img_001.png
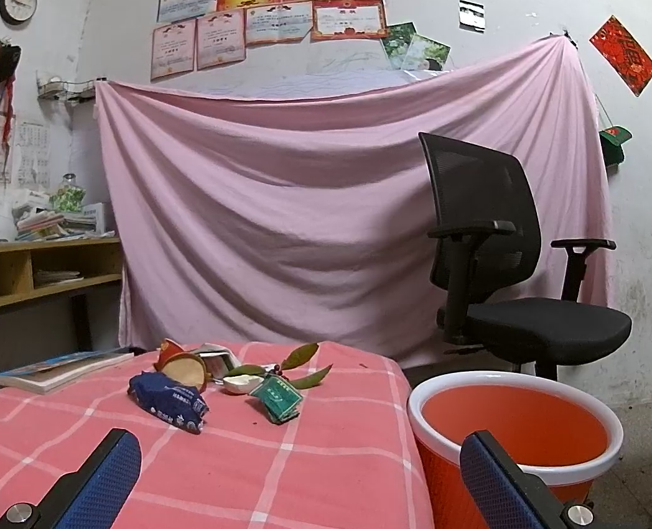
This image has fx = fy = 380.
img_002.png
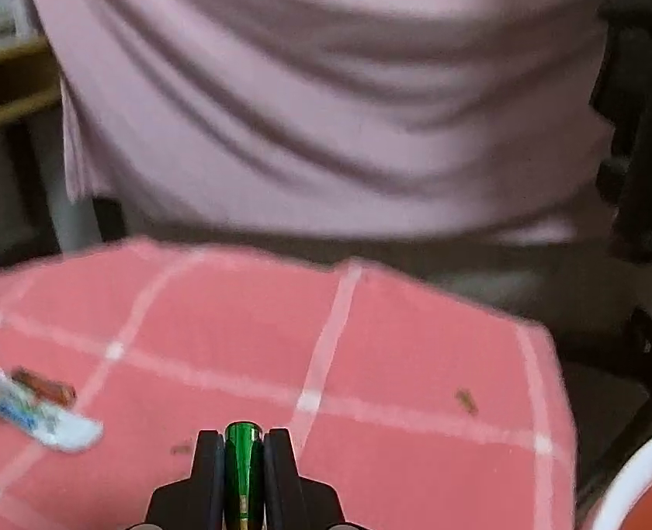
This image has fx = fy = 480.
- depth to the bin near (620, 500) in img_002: 0.161 m
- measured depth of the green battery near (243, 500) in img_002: 0.096 m
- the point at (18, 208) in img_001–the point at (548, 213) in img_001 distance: 1.850 m
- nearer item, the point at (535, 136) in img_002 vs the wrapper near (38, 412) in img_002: the wrapper near (38, 412) in img_002
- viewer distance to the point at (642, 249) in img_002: 0.466 m
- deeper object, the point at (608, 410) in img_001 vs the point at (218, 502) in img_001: the point at (608, 410) in img_001
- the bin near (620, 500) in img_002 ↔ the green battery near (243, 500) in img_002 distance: 0.171 m
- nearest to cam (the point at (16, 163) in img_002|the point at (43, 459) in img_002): the point at (43, 459) in img_002
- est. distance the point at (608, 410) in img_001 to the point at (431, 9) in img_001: 1.444 m
